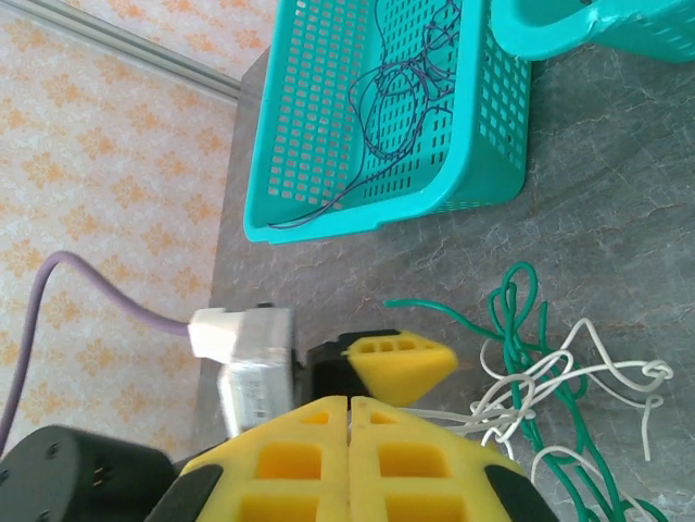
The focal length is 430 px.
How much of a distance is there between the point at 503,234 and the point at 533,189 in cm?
3.5

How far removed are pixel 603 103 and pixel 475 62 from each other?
107 millimetres

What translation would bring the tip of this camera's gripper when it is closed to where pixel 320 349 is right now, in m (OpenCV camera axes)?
(-0.019, 0.021, 0.165)

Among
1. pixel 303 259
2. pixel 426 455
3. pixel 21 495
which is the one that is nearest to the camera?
pixel 426 455

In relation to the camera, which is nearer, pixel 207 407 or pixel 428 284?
pixel 428 284

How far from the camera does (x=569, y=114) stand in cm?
26.9

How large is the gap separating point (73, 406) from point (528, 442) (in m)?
0.679

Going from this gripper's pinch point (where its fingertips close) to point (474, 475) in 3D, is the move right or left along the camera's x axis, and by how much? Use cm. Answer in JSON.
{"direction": "right", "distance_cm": 1.7}

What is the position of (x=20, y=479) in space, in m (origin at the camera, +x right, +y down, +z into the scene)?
(-0.140, 0.093, 0.177)

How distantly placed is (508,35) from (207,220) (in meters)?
0.721

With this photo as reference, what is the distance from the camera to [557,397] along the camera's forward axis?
244 mm

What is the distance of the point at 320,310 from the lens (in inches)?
18.13

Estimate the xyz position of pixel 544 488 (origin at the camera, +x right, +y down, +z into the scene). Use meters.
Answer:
(0.110, 0.132, 0.241)

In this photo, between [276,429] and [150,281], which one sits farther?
[150,281]

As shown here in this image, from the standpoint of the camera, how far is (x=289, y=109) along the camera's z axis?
1.373 feet

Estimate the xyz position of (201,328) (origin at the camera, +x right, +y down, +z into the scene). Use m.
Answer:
(-0.073, 0.034, 0.204)

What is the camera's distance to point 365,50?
457 mm

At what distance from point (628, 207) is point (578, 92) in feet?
0.276

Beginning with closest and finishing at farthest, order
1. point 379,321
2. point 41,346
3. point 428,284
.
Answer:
point 428,284
point 379,321
point 41,346

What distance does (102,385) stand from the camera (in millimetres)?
677

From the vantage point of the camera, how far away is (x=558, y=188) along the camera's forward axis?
10.47 inches

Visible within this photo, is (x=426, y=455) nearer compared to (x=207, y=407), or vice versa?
(x=426, y=455)

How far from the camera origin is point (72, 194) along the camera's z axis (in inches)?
26.99

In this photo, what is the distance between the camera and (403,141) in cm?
38.5

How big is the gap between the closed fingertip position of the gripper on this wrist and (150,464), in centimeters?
15.3

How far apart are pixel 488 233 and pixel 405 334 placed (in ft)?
0.323

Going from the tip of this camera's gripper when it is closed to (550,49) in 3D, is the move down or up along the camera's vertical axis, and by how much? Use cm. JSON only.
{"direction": "up", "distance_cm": 11.9}
